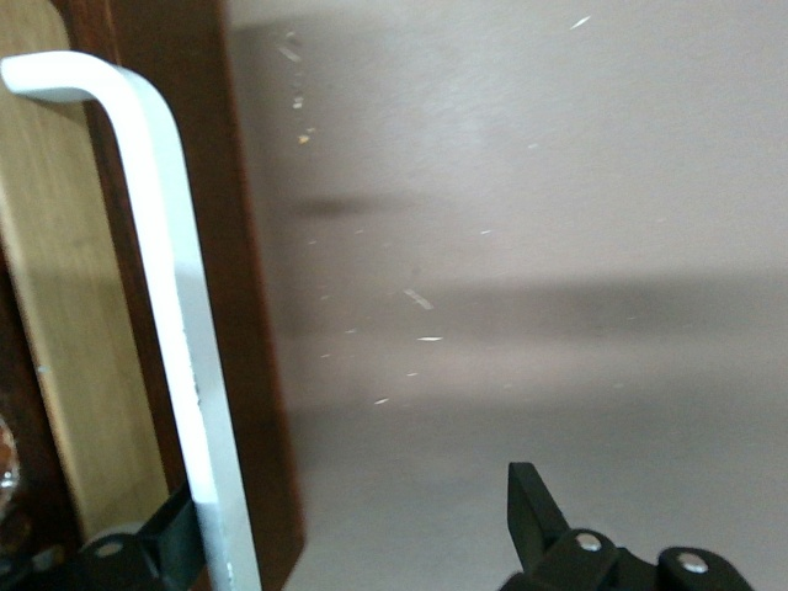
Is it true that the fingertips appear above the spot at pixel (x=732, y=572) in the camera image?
Yes.

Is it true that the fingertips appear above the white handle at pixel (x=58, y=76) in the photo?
No.

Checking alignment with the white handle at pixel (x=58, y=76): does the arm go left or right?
The white handle at pixel (x=58, y=76)? left.

